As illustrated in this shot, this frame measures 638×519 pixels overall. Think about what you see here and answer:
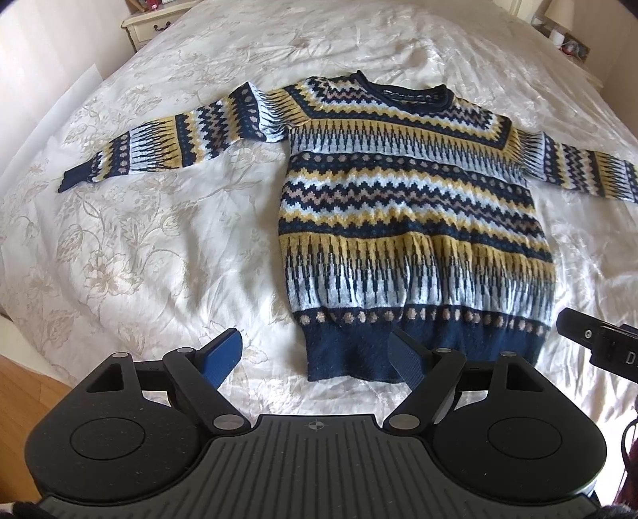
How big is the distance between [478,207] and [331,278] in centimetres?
24.7

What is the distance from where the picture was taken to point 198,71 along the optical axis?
0.498 m

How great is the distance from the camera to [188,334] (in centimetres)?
30.2

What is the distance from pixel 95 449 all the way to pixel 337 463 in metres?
0.053

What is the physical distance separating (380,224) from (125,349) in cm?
34.2

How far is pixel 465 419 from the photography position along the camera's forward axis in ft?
0.191

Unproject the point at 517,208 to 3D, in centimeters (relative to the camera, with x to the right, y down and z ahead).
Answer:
(30.7, -8.9, 37.5)

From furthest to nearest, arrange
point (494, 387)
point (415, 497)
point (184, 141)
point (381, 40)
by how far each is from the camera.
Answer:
point (381, 40)
point (184, 141)
point (494, 387)
point (415, 497)

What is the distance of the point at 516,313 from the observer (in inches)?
12.00

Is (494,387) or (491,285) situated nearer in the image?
(494,387)

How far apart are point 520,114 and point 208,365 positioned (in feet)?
2.361

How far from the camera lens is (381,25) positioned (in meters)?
0.643

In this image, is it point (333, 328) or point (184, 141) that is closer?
point (333, 328)

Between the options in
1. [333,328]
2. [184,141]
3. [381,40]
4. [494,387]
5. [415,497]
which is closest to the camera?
[415,497]

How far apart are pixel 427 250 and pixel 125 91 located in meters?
0.663

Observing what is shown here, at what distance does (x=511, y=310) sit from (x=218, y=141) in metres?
0.469

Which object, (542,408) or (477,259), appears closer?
(542,408)

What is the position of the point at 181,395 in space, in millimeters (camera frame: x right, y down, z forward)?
(-38, 36, 72)

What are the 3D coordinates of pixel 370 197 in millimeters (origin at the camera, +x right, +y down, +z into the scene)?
(67, -87, 366)

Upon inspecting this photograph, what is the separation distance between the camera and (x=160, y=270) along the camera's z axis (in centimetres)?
31.2

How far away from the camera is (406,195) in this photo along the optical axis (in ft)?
1.224

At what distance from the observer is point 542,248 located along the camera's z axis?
1.100 feet

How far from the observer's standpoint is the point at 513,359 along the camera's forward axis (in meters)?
0.082
